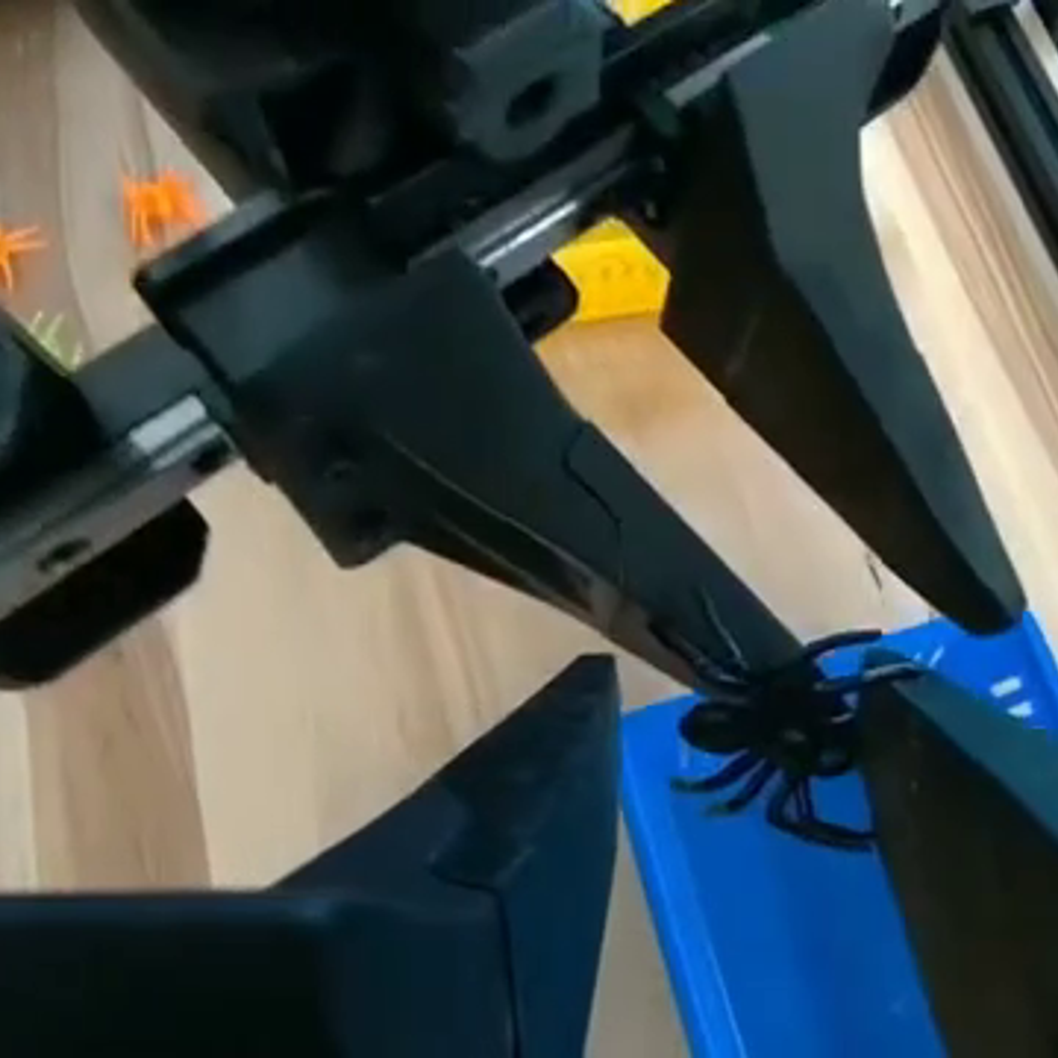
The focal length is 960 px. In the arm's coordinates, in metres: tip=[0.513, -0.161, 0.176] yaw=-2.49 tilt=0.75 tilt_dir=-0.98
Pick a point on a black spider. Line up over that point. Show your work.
Black spider: at (780, 745)
Going straight down, the gripper lands at: (754, 704)
Gap right in the image: about 0.004 m
Gap up in the image: about -0.003 m
Image right, in the arm's axes = (cos(yaw), sin(yaw)) = (cos(-2.49), sin(-2.49)) = (-0.795, -0.606)
Image up, in the arm's axes = (-sin(yaw), cos(yaw)) = (0.606, -0.795)
Move = gap right * image right + gap up * image up = 0.004 * (-0.795, -0.606) + (-0.003) * (0.606, -0.795) = (-0.005, 0.000) m
Target = tip + move = (0.513, -0.161) + (-0.005, 0.000) = (0.508, -0.161) m
Distance to move = sqrt((-0.005)^2 + 0.000^2) = 0.005 m
Lined up before moving (within 0.02 m)? 0.005 < 0.02, so yes
